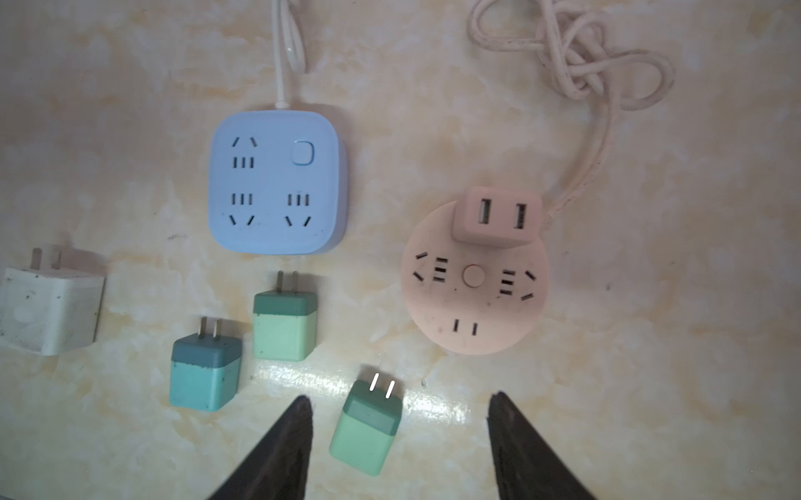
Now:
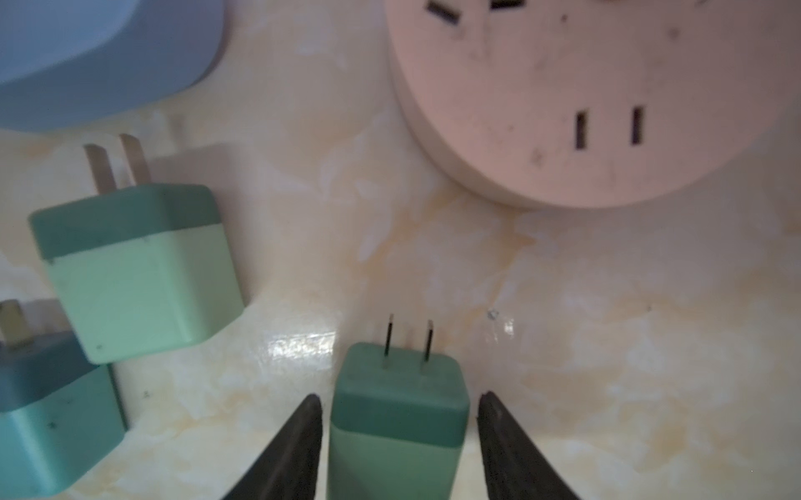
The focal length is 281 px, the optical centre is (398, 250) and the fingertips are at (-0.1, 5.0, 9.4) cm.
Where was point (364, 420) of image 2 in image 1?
[356, 413]
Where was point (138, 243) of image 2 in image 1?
[292, 317]
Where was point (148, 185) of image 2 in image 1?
[299, 293]
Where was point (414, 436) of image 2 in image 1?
[375, 426]
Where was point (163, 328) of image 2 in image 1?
[290, 352]
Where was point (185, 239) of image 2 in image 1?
[307, 318]
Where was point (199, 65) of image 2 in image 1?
[328, 246]
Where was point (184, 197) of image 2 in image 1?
[310, 302]
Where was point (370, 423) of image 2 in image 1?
[358, 415]
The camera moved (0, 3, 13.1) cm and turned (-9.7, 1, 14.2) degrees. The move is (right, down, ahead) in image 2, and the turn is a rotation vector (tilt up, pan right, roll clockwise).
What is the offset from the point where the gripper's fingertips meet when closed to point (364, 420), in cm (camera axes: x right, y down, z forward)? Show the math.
Match in image 1: (356, 413)
Lens distortion: small, but non-square pixels can throw off triangulation
Depth by eye ~ 8.1 cm
Right of the camera ~ -1.0 cm
Down from the camera ~ 4.6 cm
From the fingertips = (right, down, depth) - fingertips = (-1.0, 4.6, 8.1) - (-0.1, 5.0, 9.4) = (-0.9, -0.4, -1.3) cm
Would the fingertips close on that exact spot? maybe
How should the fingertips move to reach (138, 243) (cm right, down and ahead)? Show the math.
Match in image 1: (292, 317)
Lens distortion: small
Without the rotation = (292, 317) rotated by (9.7, -1, -14.2) degrees = (303, 293)
Disparity in x = 303 - 138 = 165 px
Pixels from centre = 303 - 398 = -95 px
Depth = (focal length * move right - pixels from centre * move ahead) / disparity = (281 * 0 - (-95) * 13.1) / 165 = (0 - (-1244.5)) / 165 = 1244.5 / 165 = 7.5 cm
Right of the camera = (x - centre x) * depth / focal length = (138 - 398) * 7.5 / 281 = -6.9 cm
Down from the camera = (y - centre y) * depth / focal length = (243 - 250) * 7.5 / 281 = -0.2 cm
From the fingertips = (right, down, depth) - fingertips = (-6.9, -0.2, 7.5) - (-0.1, 5.0, 9.4) = (-6.8, -5.2, -1.9) cm
Would the fingertips close on that exact spot? no
